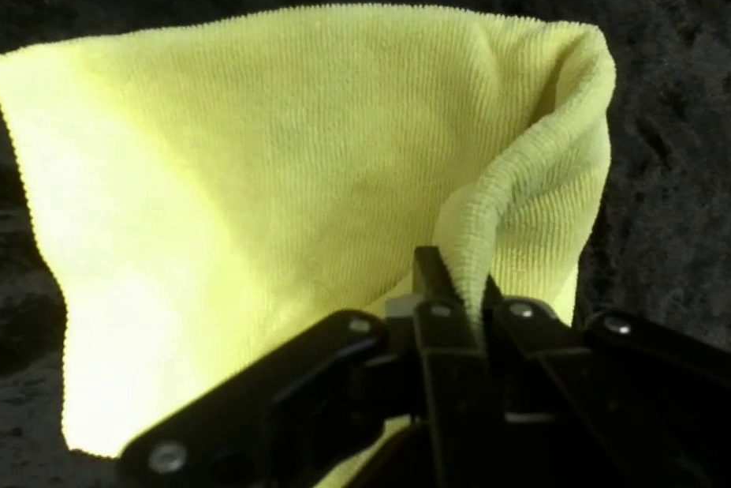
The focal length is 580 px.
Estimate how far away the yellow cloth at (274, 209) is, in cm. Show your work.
Physical size ≈ 18.9 cm
Edges: (43, 256), (608, 142)
Size in the image = √((608 - 43)² + (256 - 142)²) = 576 px
Depth = focal length · physical size / size in the image = 580 · 18.9 / 576 = 19.0 cm
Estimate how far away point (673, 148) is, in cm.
22.3
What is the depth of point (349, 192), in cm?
20.0
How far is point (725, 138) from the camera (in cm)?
22.4
